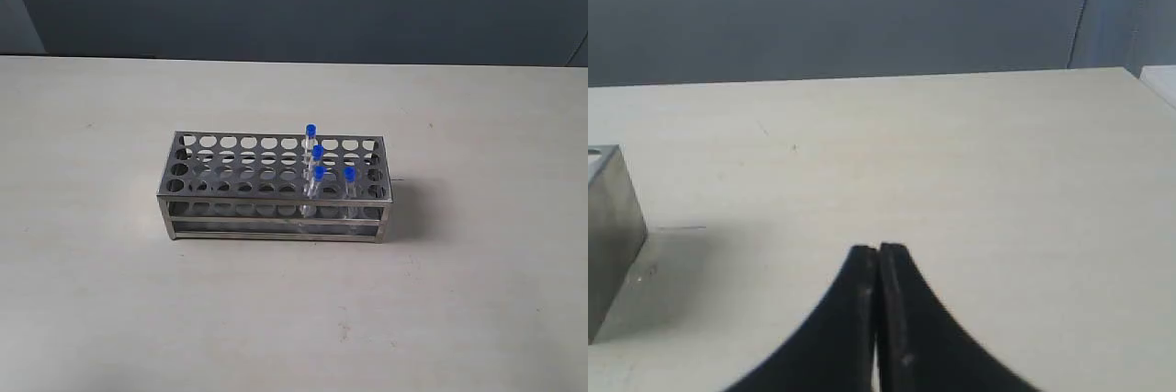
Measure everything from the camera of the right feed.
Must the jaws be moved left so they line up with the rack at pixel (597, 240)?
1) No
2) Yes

2)

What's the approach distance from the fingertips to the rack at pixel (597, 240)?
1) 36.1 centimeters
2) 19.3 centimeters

2)

